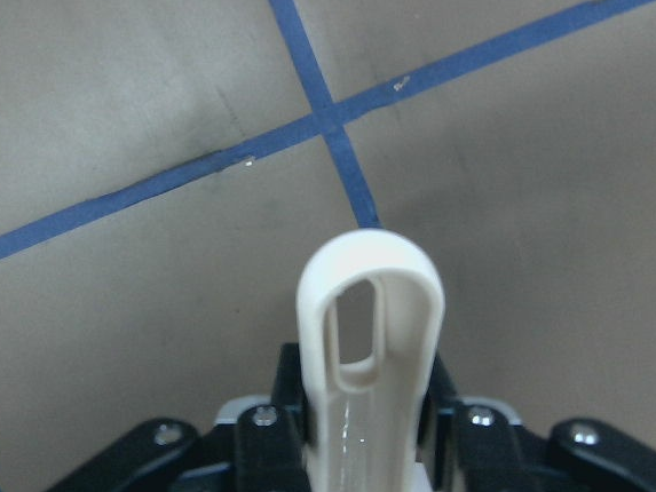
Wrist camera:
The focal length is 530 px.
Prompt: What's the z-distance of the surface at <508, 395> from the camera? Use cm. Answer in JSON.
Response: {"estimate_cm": 26.1}

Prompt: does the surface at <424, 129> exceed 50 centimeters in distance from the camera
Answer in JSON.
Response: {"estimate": false}

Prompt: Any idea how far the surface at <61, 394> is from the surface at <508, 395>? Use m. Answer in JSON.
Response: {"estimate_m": 0.221}

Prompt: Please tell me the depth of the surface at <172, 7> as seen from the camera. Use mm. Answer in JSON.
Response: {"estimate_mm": 232}

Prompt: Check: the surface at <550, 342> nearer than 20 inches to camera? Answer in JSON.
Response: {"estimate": true}

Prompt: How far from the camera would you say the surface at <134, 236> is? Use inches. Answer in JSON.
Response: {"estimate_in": 9.8}

